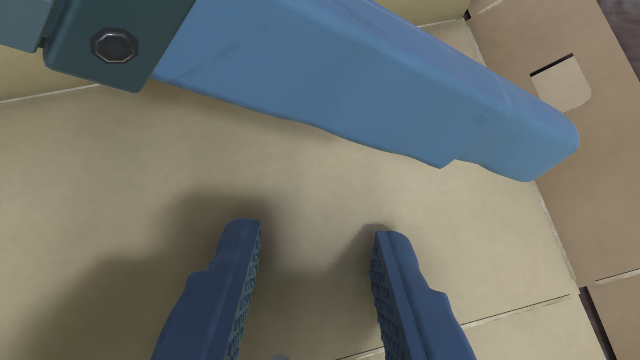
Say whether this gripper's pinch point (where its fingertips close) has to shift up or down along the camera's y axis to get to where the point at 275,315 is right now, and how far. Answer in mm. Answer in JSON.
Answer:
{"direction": "down", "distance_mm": 22}

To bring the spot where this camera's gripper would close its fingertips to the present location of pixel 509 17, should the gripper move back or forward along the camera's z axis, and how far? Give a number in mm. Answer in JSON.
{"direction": "forward", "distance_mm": 32}

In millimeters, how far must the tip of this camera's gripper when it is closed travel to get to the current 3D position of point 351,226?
16

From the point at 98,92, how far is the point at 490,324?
162 millimetres

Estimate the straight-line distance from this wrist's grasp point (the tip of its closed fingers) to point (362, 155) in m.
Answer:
0.040

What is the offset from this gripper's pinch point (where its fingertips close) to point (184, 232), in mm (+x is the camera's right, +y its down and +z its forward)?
(-45, -5, 4)

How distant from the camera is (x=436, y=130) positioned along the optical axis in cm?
8.9

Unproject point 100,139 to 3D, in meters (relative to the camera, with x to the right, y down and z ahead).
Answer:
(-0.079, -0.015, 0.181)

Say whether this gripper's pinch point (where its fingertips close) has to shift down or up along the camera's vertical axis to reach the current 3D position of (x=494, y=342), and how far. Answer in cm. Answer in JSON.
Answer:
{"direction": "down", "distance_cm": 3.1}

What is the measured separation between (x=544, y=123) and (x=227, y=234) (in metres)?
0.091

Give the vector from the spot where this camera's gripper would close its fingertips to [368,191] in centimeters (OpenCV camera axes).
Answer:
(1.9, -1.8, 1.4)

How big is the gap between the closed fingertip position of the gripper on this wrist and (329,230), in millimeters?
10

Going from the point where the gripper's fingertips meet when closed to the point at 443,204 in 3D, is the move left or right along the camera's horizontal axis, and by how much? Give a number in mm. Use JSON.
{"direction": "right", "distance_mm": 46}

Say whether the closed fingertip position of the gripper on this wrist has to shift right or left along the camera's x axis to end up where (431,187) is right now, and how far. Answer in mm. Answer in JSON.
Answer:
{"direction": "right", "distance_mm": 42}

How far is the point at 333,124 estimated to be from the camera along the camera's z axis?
7.9 cm

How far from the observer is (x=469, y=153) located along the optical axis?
0.338ft

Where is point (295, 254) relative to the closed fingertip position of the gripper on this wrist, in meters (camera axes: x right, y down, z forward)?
(-0.007, 0.003, 0.004)

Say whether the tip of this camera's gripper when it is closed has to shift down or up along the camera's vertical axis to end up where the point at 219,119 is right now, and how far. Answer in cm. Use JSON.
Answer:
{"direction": "up", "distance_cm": 4.5}

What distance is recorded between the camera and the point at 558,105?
0.605 ft

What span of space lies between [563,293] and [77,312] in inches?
6.35
